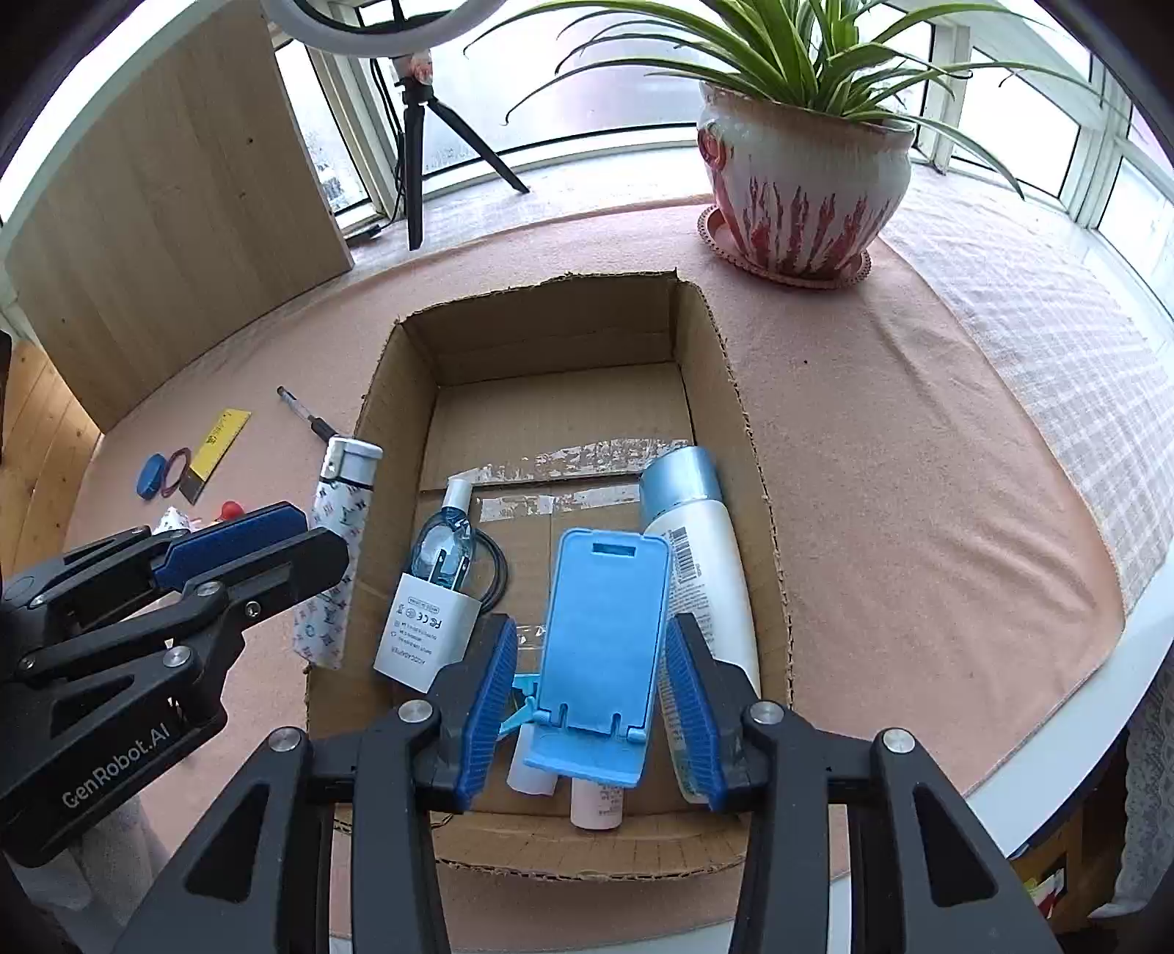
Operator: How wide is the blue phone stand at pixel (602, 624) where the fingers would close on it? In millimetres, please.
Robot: 31 millimetres.
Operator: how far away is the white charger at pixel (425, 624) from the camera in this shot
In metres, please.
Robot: 0.178 metres.
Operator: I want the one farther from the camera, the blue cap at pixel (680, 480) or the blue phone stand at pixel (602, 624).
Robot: The blue cap.
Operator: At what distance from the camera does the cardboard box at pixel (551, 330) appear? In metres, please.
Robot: 0.243 metres.
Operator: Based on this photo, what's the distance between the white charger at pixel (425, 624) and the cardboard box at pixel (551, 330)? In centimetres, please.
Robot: 17.0 centimetres.
